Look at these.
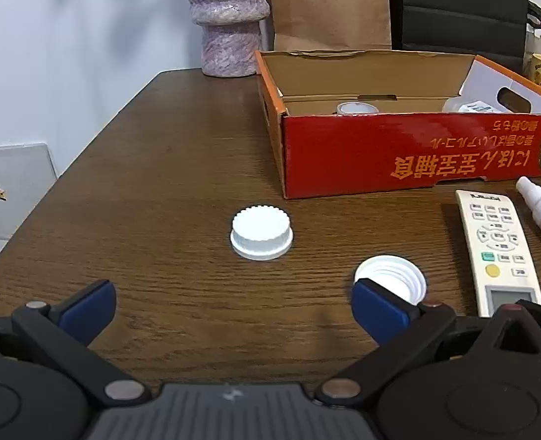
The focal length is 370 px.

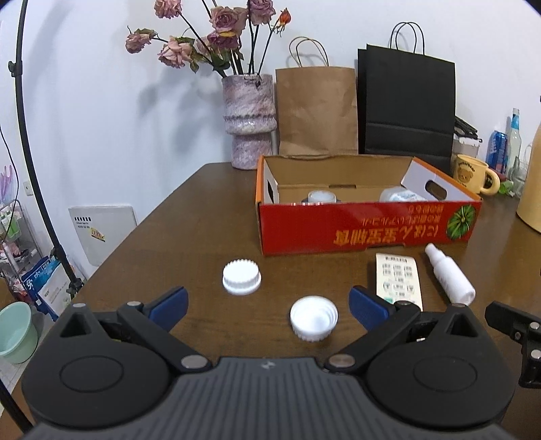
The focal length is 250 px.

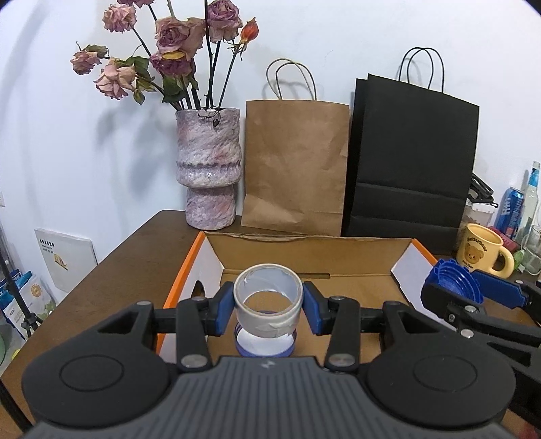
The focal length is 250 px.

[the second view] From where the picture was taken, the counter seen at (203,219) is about 16.1 inches away.
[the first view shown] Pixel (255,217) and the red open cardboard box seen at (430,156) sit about 6.0 inches from each other.
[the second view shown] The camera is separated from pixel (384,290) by 8.6 inches.
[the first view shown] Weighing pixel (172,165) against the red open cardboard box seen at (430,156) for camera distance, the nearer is the red open cardboard box seen at (430,156).
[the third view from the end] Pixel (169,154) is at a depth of 14.4 inches.
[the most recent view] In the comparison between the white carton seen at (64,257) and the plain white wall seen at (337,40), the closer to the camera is the plain white wall.
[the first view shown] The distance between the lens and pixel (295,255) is 9.6 inches.
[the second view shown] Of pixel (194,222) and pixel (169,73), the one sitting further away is pixel (169,73).
